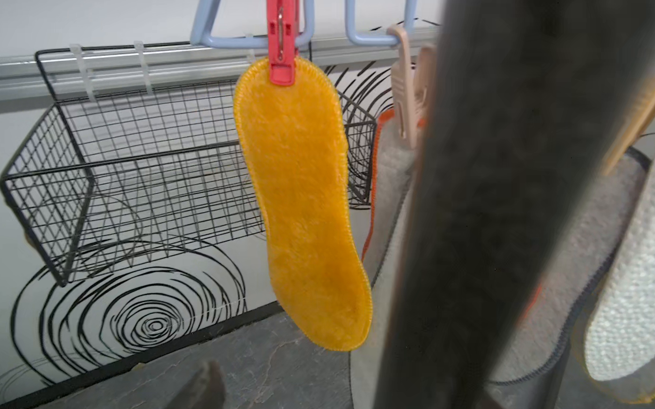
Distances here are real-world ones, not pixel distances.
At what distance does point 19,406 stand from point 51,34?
1.620 feet

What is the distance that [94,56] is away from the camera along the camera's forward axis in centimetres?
28.8

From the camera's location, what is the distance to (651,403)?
432 millimetres

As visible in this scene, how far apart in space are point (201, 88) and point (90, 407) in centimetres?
44.2

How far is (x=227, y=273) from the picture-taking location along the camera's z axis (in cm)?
54.0

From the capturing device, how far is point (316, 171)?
0.183 meters

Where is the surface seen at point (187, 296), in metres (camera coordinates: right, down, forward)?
(-0.233, 0.142, 0.526)

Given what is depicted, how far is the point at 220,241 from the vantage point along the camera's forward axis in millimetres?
501

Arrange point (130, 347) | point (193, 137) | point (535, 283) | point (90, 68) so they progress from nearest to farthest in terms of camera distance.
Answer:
1. point (535, 283)
2. point (90, 68)
3. point (193, 137)
4. point (130, 347)

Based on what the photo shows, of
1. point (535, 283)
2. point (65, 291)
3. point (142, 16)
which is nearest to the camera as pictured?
point (535, 283)

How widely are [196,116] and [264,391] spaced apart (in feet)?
1.202

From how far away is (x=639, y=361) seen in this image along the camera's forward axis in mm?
198

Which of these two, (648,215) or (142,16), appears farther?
(142,16)

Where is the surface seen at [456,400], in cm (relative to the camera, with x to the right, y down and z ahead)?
(3.2, 4.5, 7.8)

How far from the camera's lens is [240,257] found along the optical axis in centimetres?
53.6

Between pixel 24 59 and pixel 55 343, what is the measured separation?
385 millimetres

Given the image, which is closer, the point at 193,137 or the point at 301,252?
the point at 301,252

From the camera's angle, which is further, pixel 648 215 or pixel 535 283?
pixel 648 215

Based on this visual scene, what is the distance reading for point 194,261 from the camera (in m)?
0.503

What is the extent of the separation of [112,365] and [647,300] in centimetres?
65.0

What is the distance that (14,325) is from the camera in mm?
428

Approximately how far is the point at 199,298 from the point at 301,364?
20.1cm

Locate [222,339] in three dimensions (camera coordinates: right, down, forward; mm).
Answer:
(-172, 206, 517)
